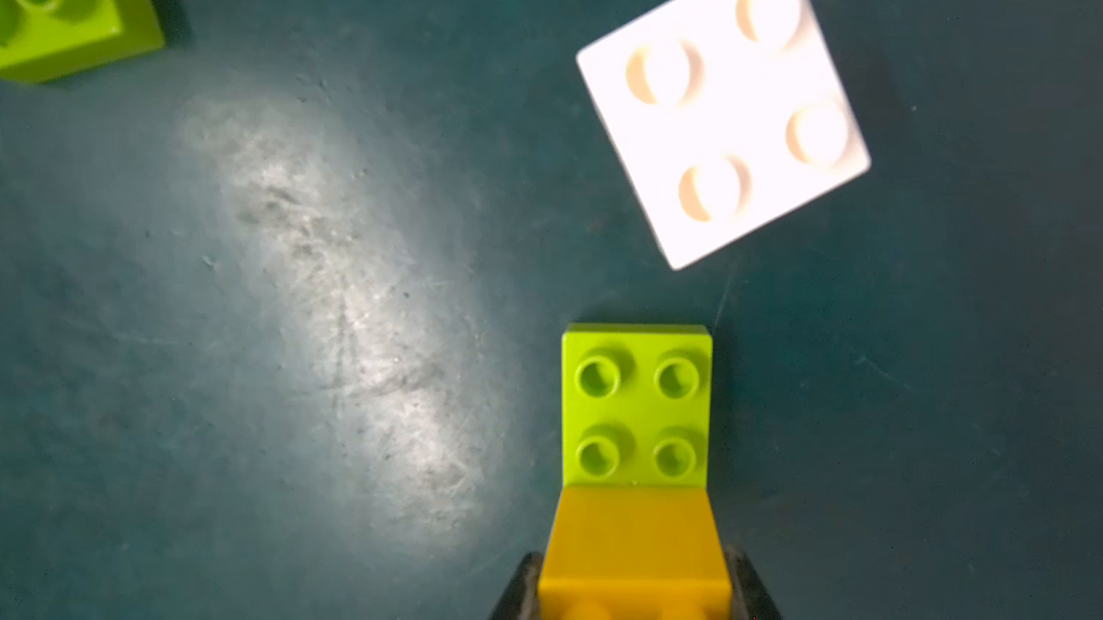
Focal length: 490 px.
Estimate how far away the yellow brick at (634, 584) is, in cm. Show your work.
True span ≈ 3.1 cm
Endpoints: (539, 584), (730, 584)
Apparent span = 730 - 539 = 191 px
Distance from the camera = focal length · true span / apparent span = 490 · 3.1 / 191 = 8.0 cm
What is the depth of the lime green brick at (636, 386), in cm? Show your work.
True span ≈ 3.2 cm
Endpoints: (635, 484), (637, 326)
Apparent span = √((637 - 635)² + (484 - 326)²) = 158 px
Distance from the camera = focal length · true span / apparent span = 490 · 3.2 / 158 = 9.9 cm
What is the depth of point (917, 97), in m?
0.109
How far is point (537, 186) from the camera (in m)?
0.110
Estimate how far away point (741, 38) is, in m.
0.076
